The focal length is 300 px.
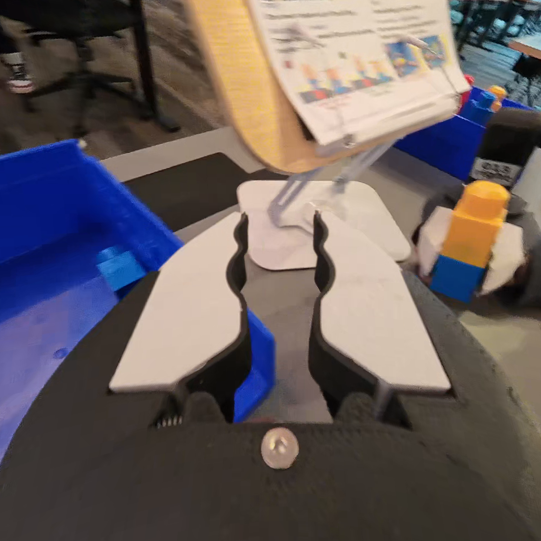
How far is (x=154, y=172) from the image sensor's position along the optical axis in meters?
0.43

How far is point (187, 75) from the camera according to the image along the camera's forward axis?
2.30 metres

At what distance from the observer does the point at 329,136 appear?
20.7 centimetres

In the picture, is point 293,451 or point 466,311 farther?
point 466,311

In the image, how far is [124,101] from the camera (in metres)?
1.91

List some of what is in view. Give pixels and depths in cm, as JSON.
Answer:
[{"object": "blue bin", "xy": [22, 192], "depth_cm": 28.9}]

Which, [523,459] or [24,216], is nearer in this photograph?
[523,459]

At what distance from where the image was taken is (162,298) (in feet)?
0.28

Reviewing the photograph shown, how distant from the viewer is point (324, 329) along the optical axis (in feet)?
0.25

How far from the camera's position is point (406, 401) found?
6.1cm

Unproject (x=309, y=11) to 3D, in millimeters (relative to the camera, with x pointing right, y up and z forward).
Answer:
(31, 203, 211)

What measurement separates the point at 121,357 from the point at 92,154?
184.1cm

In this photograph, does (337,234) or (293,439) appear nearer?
(293,439)

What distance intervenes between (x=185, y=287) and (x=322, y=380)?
0.04 metres

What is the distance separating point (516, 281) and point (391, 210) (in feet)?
0.60

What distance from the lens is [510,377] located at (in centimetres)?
31.7

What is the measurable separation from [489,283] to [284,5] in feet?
0.86

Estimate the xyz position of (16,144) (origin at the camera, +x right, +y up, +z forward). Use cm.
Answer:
(-128.4, 65.7, 151.0)
